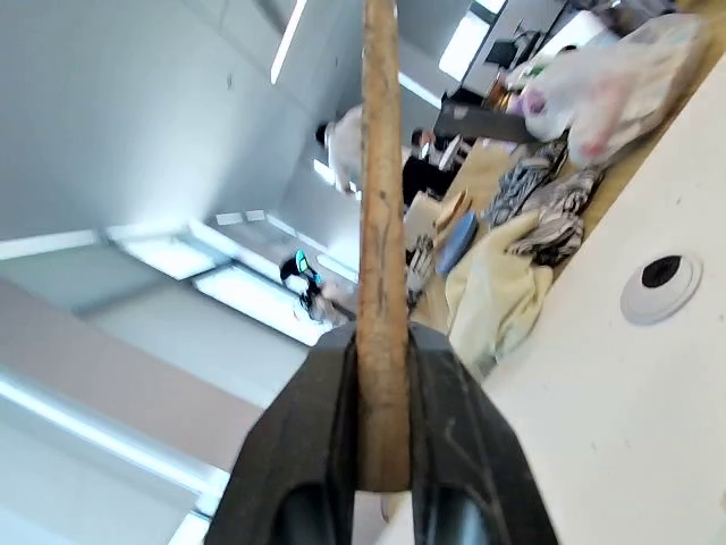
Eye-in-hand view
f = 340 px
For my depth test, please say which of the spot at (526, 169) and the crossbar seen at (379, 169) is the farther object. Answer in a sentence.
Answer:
Of the spot at (526, 169) and the crossbar seen at (379, 169), the camera is farther from the spot at (526, 169).
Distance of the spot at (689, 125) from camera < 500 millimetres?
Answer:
yes
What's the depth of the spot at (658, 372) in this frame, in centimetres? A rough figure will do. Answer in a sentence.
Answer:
From the viewpoint of this photo, the spot at (658, 372) is 23 centimetres away.
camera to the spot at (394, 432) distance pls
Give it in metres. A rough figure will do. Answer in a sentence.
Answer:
The distance from the camera to the spot at (394, 432) is 0.07 metres.
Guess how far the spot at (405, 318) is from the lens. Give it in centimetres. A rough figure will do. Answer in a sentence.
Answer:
The distance between the lens and the spot at (405, 318) is 8 centimetres.
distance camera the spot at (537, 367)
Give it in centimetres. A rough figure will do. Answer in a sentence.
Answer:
Relative to the camera, the spot at (537, 367) sits at a depth of 35 centimetres.
